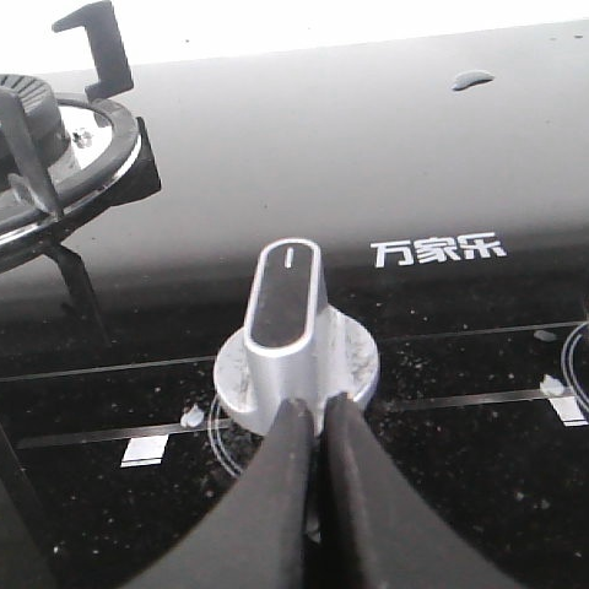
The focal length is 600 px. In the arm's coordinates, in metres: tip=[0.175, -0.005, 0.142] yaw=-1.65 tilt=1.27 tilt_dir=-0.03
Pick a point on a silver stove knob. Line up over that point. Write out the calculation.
Silver stove knob: pixel (290, 333)
Spot straight below the gripper: (331, 535)
Error right in the picture ≈ -0.005 m
Error up in the picture ≈ 0.021 m
Picture right, in the arm's axes = (cos(yaw), sin(yaw)) = (cos(-1.65), sin(-1.65)) = (-0.079, -0.997)
Picture up, in the arm's axes = (-sin(yaw), cos(yaw)) = (0.997, -0.079)
Move = error right * picture right + error up * picture up = -0.005 * (-0.079, -0.997) + 0.021 * (0.997, -0.079) = (0.021, 0.003) m
New position = tip + move = (0.175, -0.005) + (0.021, 0.003) = (0.196, -0.002) m
Length of the move = sqrt(0.021^2 + 0.003^2) = 0.021 m
Already lined up (within 0.02 m)? 0.021 >= 0.02, so no
